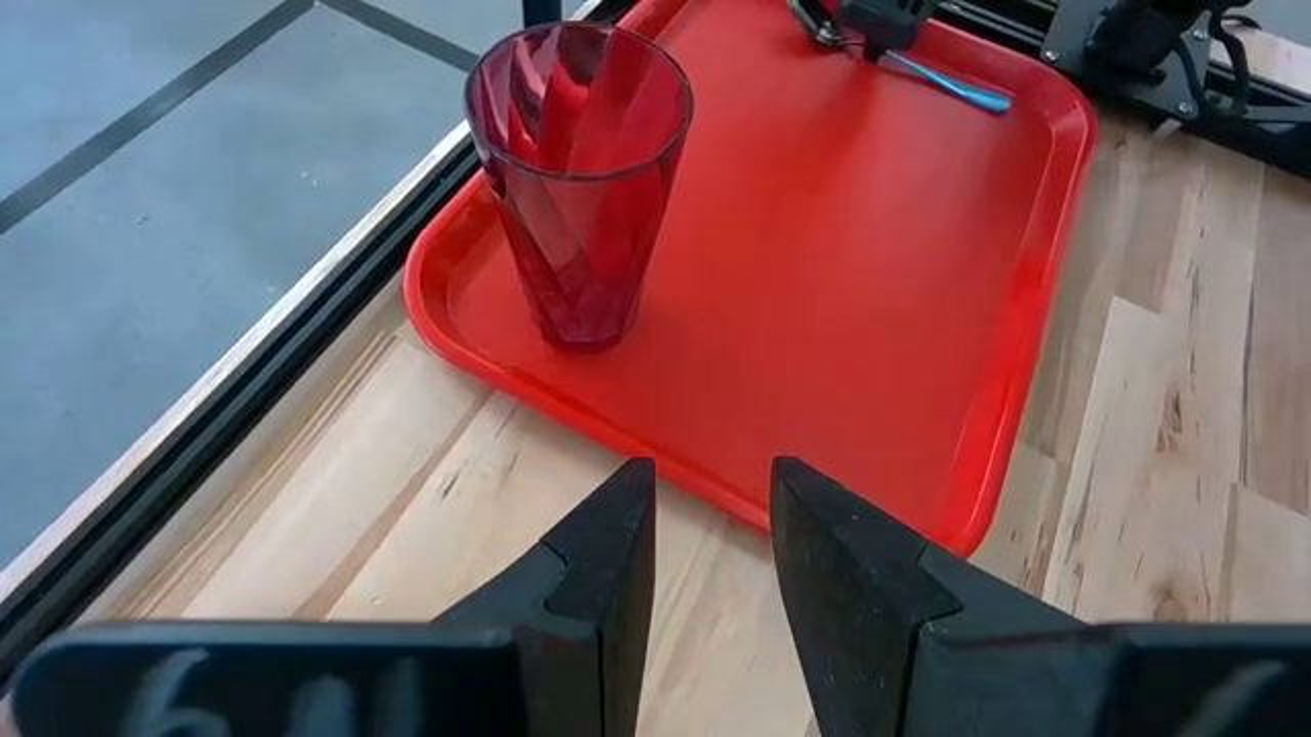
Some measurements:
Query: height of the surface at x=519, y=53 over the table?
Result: Around 6.1 in
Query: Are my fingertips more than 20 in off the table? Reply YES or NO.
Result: NO
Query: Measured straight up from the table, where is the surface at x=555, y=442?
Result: Around 0.0 in
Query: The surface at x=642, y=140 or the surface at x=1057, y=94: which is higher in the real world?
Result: The surface at x=642, y=140
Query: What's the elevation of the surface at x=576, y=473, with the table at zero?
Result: Around 0.0 in
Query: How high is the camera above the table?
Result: Around 13.4 in
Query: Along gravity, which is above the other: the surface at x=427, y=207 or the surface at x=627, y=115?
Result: The surface at x=627, y=115
